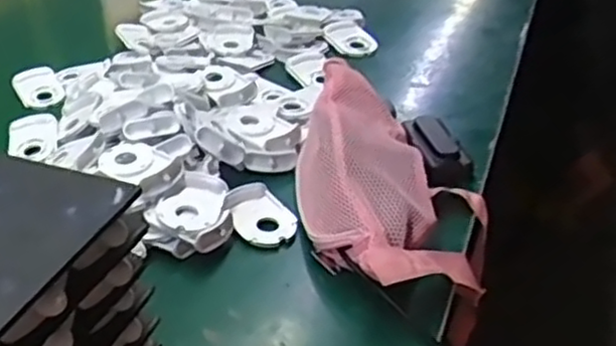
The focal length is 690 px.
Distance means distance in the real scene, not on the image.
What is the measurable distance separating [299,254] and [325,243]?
0.133 feet

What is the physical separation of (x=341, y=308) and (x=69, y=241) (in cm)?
30.6

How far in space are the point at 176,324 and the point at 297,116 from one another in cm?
35.5

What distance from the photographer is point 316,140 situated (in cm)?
68.8

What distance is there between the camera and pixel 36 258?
12.93 inches

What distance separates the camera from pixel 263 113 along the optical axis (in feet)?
2.635

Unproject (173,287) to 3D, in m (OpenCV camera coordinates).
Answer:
(-0.117, 0.100, 0.591)

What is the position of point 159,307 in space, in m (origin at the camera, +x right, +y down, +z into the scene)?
(-0.125, 0.113, 0.566)

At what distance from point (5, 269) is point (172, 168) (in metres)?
0.342

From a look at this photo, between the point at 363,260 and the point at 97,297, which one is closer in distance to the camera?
the point at 97,297

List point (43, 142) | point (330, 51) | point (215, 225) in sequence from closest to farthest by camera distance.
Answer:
point (215, 225) < point (43, 142) < point (330, 51)

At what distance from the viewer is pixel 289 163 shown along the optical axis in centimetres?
75.2

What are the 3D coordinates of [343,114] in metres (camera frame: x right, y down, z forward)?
(0.034, -0.058, 0.720)

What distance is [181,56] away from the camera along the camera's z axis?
0.976 m

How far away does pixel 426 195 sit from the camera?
2.161 ft

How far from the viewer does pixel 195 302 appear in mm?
583

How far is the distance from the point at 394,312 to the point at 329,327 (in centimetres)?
5.4

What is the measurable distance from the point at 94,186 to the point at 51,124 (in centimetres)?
46.7

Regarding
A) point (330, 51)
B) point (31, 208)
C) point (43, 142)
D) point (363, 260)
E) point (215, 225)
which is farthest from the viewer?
point (330, 51)

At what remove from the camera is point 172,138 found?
706 millimetres

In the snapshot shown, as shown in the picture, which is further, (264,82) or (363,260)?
(264,82)

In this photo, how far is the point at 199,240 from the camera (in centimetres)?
61.5

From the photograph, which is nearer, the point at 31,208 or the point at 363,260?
the point at 31,208
